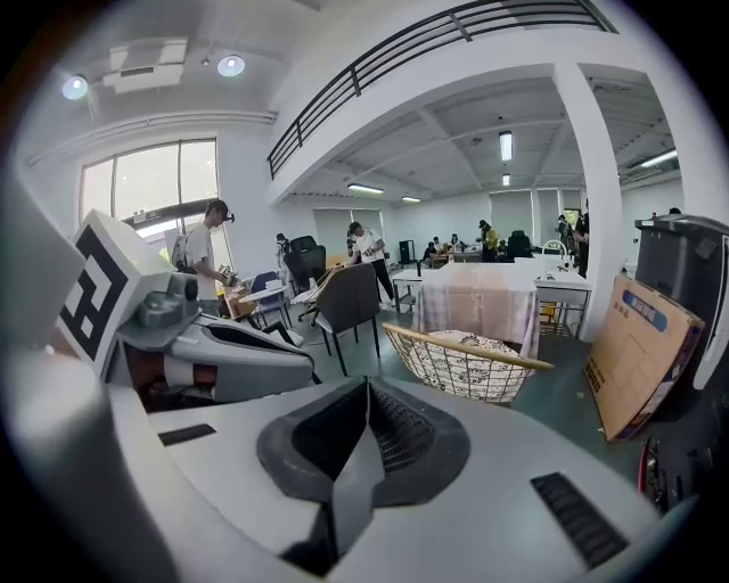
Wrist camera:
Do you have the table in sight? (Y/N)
Y

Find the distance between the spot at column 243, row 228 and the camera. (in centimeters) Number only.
325.3

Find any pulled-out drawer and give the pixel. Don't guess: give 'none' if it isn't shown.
none

